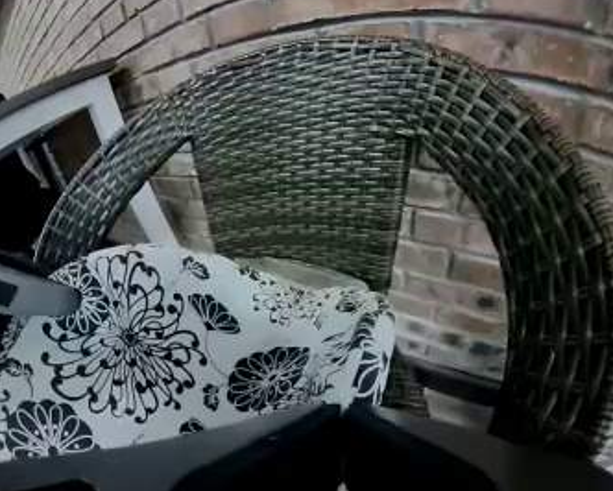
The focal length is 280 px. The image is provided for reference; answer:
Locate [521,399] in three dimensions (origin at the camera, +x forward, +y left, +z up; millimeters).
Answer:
(112, -116, -85)

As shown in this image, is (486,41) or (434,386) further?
(434,386)

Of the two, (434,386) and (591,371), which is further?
(434,386)

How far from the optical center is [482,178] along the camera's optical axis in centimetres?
16.5

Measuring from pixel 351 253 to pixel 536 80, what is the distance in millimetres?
274

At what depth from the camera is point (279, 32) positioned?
0.324 m

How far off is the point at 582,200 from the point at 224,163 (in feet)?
1.164

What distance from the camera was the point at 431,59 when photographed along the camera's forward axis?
0.193 m

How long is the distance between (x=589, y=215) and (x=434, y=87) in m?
0.153

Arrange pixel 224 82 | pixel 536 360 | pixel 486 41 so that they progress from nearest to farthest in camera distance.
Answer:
pixel 536 360 → pixel 486 41 → pixel 224 82

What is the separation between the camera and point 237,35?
35.7 cm

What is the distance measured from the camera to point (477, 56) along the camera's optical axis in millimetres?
223

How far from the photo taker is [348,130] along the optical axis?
0.269 metres

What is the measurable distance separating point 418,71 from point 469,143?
0.085 metres

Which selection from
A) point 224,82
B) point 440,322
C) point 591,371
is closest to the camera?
point 591,371

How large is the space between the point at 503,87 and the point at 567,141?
0.203 ft

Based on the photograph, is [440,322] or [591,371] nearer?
[591,371]

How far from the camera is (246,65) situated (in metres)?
0.308

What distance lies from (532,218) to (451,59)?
0.468 ft

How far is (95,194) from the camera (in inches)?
13.22

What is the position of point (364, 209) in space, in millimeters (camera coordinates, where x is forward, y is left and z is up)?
(287, -60, 38)

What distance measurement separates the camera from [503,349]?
1.366ft

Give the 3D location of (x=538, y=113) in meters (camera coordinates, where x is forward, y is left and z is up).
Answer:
(0.128, -0.137, 0.085)
